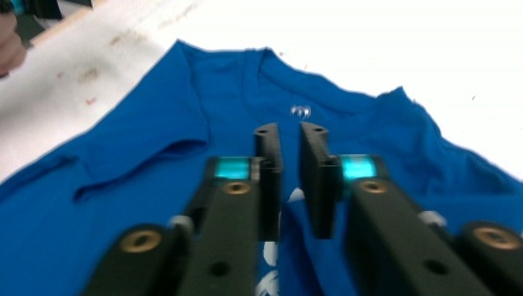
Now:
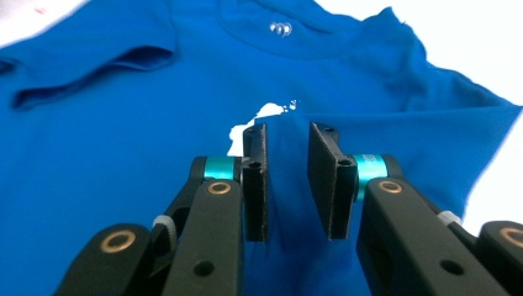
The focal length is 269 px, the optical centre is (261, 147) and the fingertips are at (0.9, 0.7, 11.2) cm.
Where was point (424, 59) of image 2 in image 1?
[438, 138]
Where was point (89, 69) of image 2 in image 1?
[137, 163]
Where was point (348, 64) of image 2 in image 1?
[367, 145]
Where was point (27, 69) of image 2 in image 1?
[85, 165]
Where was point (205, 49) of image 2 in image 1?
[234, 136]
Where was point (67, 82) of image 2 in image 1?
[119, 174]
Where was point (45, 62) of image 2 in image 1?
[98, 156]
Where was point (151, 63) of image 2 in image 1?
[188, 151]
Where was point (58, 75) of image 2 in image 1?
[112, 168]
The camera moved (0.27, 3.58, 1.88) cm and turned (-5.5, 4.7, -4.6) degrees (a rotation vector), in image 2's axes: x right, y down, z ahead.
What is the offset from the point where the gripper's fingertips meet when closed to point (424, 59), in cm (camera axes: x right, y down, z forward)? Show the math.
Match in image 1: (438, 138)
Lens distortion: small
With the camera's turn undone = (438, 138) rotated by (5.5, -4.7, 4.6) degrees = (410, 126)
Parallax in y = 126 - 59 = 67 px
Pixels from centre = 126 - 147 = -21 px
Depth = (focal length × move down - pixels from centre × move ahead) / parallax = (269 × 3.58 - (-21) × 1.88) / 67 = (963.02 - (-39.48)) / 67 = 1002.5 / 67 = 15.0 cm
Right of the camera = (x - centre x) × depth / focal length = (424 - 261) × 15.0 / 269 = 9.1 cm
Down from the camera = (y - centre y) × depth / focal length = (59 - 147) × 15.0 / 269 = -4.9 cm
Offset = (right, down, depth) - fingertips = (9.1, -4.9, 15.0) - (0.9, 0.7, 11.2) = (8.2, -5.6, 3.8) cm
Between the fingers? no
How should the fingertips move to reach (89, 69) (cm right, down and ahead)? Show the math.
Match in image 1: (137, 163)
Lens distortion: small
With the camera's turn undone = (137, 163) rotated by (5.5, -4.7, 4.6) degrees = (109, 126)
Parallax in y = 126 - 69 = 57 px
Pixels from centre = 126 - 147 = -21 px
Depth = (focal length × move down - pixels from centre × move ahead) / parallax = (269 × 3.58 - (-21) × 1.88) / 57 = (963.02 - (-39.48)) / 57 = 1002.5 / 57 = 17.6 cm
Right of the camera = (x - centre x) × depth / focal length = (89 - 261) × 17.6 / 269 = -11.3 cm
Down from the camera = (y - centre y) × depth / focal length = (69 - 147) × 17.6 / 269 = -5.1 cm
Offset = (right, down, depth) - fingertips = (-11.3, -5.1, 17.6) - (0.9, 0.7, 11.2) = (-12.2, -5.8, 6.4) cm
Between the fingers? no
